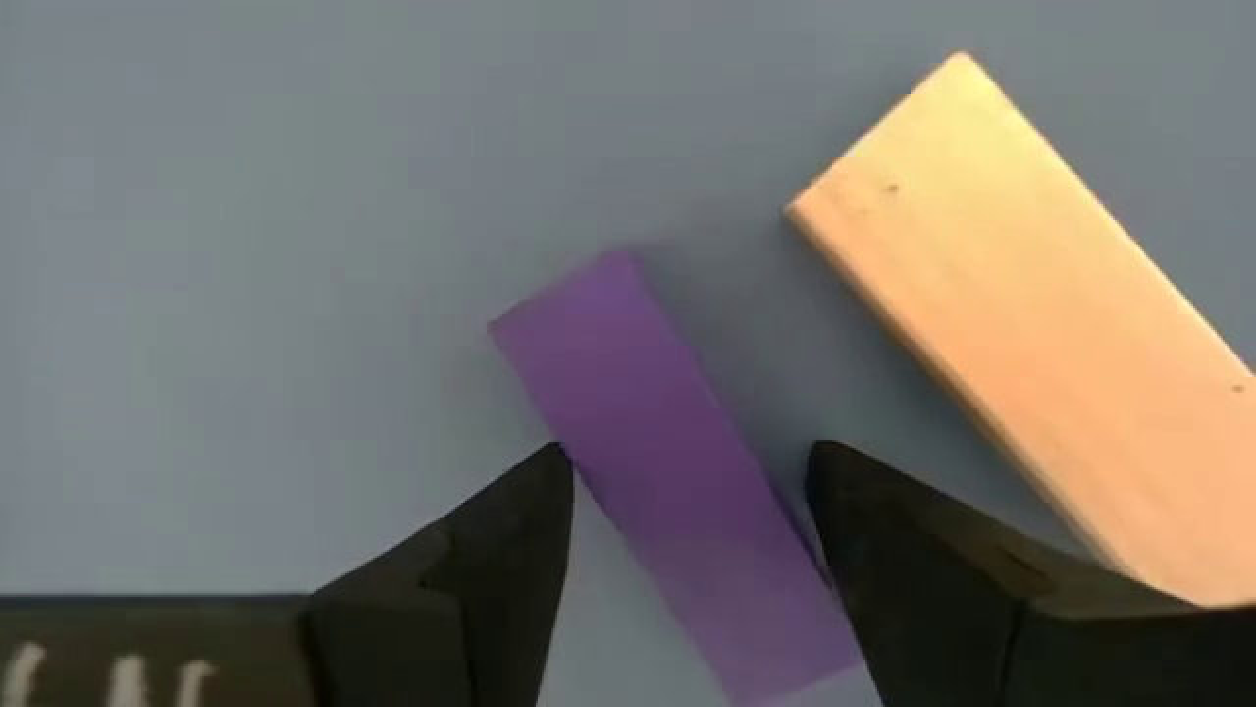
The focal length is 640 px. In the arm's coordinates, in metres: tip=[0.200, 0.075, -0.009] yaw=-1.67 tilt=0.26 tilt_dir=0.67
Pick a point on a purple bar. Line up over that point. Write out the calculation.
Purple bar: pixel (658, 462)
Where the gripper would land: (691, 465)
Gap right in the image ≈ -0.004 m
Gap up in the image ≈ 0.004 m
Image right, in the arm's axes = (cos(yaw), sin(yaw)) = (cos(-1.67), sin(-1.67)) = (-0.099, -0.995)
Image up, in the arm's axes = (-sin(yaw), cos(yaw)) = (0.995, -0.099)
Move = gap right × image right + gap up × image up = -0.004 × (-0.099, -0.995) + 0.004 × (0.995, -0.099) = (0.004, 0.004) m
Goal = tip + move = (0.200, 0.075) + (0.004, 0.004) = (0.204, 0.079) m
Length of the move = √(0.004² + 0.004²) = 0.006 m
Lined up before moving (within 0.02 m)? 0.006 < 0.02, so yes
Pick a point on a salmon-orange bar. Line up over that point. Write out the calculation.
Salmon-orange bar: pixel (1021, 325)
Where the gripper would land: (691, 465)
Gap right in the image ≈ 0.048 m
Gap up in the image ≈ 0.026 m
Image right, in the arm's axes = (cos(yaw), sin(yaw)) = (cos(-1.67), sin(-1.67)) = (-0.099, -0.995)
Image up, in the arm's axes = (-sin(yaw), cos(yaw)) = (0.995, -0.099)
Move = gap right × image right + gap up × image up = 0.048 × (-0.099, -0.995) + 0.026 × (0.995, -0.099) = (0.021, -0.050) m
Goal = tip + move = (0.200, 0.075) + (0.021, -0.050) = (0.221, 0.025) m
Length of the move = √(0.021² + (-0.050)²) = 0.054 m
Lined up before moving (within 0.02 m)? 0.054 ≥ 0.02, so no
